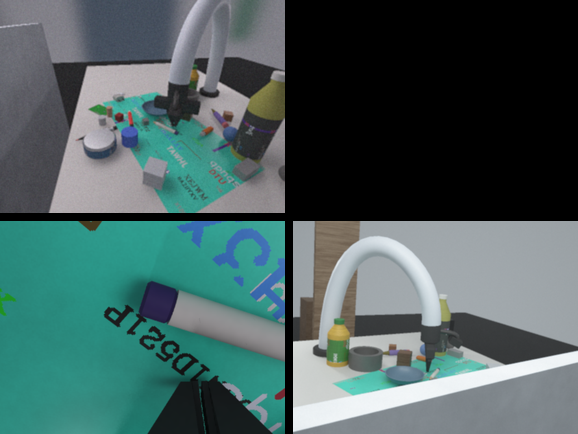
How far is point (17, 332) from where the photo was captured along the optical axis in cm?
10.9

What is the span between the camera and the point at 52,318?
104mm

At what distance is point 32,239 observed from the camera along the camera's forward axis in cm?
9.3

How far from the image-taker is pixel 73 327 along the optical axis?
0.105 meters

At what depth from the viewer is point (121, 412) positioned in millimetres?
120

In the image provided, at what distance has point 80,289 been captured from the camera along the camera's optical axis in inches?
3.88

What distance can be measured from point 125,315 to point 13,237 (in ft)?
0.133

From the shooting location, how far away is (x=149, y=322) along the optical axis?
0.101 meters

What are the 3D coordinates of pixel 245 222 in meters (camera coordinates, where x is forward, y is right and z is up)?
(0.084, 0.029, 0.030)

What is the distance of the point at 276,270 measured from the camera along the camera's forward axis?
8.9cm

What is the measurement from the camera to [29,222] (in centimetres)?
9.1

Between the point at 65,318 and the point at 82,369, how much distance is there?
2.1 centimetres

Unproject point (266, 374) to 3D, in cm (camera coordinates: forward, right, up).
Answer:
(10.5, 4.4, -1.7)

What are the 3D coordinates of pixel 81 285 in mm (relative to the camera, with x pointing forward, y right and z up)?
(98, -19, 13)
